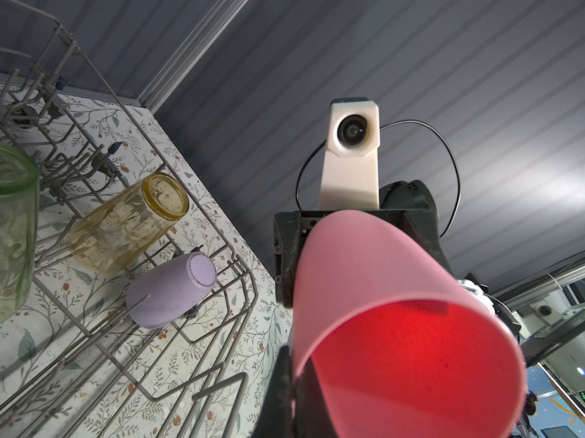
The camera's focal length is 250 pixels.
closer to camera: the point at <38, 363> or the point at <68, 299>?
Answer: point at <38, 363>
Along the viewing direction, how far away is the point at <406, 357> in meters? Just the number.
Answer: 0.115
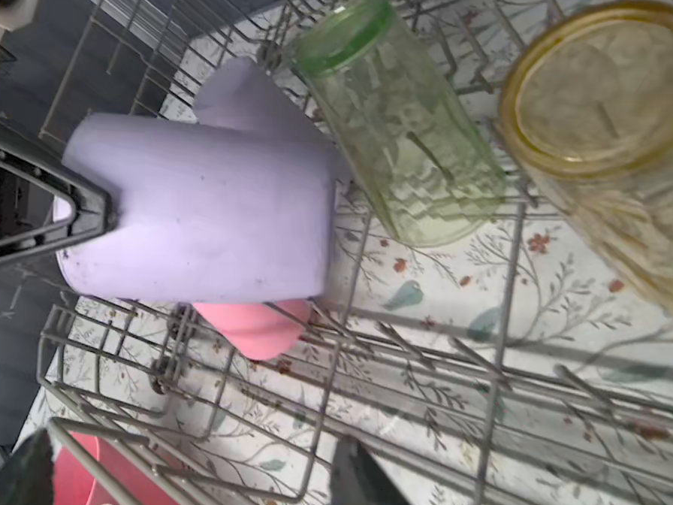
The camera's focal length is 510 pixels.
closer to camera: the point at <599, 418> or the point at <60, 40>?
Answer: point at <599, 418>
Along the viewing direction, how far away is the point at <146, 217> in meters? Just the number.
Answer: 0.176
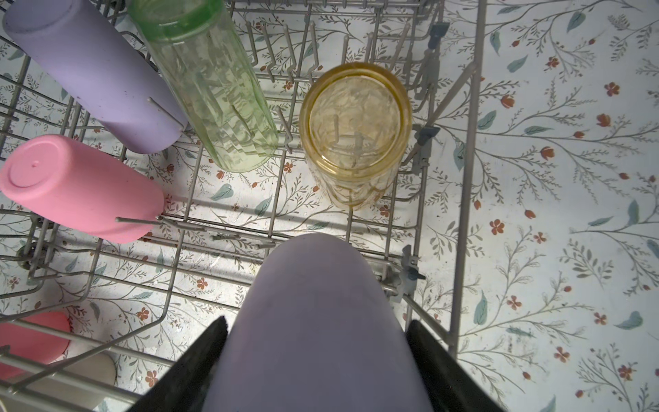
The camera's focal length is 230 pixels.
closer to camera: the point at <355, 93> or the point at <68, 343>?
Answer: point at <355, 93>
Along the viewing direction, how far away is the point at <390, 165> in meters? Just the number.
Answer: 0.116
